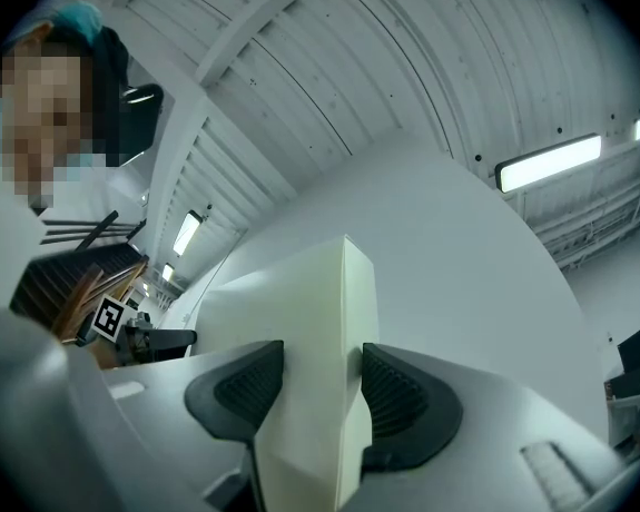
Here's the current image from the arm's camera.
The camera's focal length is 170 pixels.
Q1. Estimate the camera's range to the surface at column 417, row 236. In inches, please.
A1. It's about 12.7 in away.

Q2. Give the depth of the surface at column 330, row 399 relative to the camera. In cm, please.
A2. The depth is 7.4 cm.

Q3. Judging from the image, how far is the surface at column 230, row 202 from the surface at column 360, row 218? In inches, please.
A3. Around 73.9 in, point to point.

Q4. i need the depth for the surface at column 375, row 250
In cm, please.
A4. Approximately 37.9 cm.

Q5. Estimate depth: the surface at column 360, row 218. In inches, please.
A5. 20.5 in.

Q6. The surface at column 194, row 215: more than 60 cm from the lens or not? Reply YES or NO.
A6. YES

